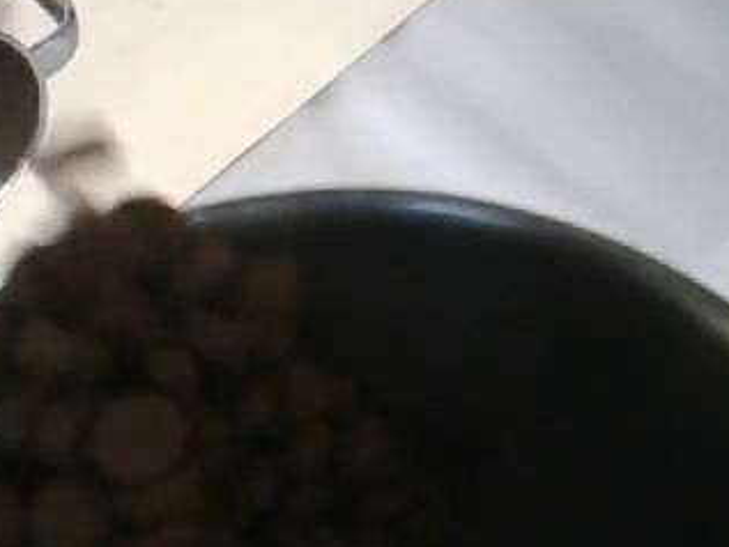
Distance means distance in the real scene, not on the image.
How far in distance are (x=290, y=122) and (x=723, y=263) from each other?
25.0cm

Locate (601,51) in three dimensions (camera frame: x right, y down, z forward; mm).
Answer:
(138, -129, 678)

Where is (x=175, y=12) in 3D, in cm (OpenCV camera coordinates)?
(-8.2, -11.3, 49.5)

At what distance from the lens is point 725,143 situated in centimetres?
63.6

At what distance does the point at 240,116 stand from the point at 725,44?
28.5 cm

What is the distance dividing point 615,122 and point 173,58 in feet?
0.860

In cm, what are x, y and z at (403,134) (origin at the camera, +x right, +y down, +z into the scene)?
(2.2, -7.9, 65.3)

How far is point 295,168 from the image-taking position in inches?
25.32

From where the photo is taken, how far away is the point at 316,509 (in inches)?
4.52

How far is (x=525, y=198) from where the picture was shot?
0.626 metres

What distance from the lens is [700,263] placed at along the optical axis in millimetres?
598

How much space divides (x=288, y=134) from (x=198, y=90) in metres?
0.107

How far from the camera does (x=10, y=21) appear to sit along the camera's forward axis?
40.4 cm

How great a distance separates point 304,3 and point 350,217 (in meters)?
0.486

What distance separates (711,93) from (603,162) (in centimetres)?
7.8

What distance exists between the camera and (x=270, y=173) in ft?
2.104

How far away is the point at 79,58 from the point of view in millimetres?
460

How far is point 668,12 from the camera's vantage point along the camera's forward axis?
0.690 m
